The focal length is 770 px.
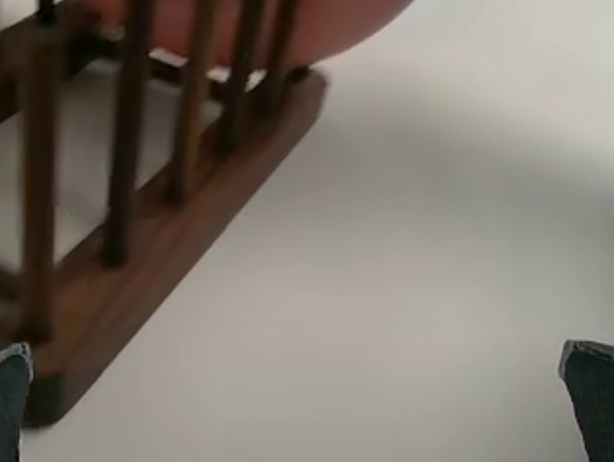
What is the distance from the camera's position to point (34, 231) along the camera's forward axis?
0.517 ft

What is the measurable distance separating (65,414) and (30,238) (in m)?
0.051

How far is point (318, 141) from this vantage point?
0.329 m

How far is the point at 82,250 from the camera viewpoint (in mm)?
207

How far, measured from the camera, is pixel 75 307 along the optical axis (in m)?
0.189

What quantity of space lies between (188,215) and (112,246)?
1.46 inches

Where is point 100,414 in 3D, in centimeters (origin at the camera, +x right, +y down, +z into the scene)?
(-5.2, 4.6, 18.8)

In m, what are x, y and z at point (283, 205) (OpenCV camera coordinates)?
(-0.009, -0.009, 0.285)

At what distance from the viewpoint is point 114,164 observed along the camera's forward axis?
0.620ft

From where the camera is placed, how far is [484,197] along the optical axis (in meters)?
0.325

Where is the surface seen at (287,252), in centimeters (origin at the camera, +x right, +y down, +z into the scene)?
(-0.7, 0.8, 26.3)

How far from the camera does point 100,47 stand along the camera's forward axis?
33.0 cm

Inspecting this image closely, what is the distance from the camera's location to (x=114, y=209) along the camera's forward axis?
0.196 meters

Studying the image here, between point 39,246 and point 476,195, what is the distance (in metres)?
0.207

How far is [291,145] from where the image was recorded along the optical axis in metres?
0.313

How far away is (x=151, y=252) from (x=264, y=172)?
82 mm
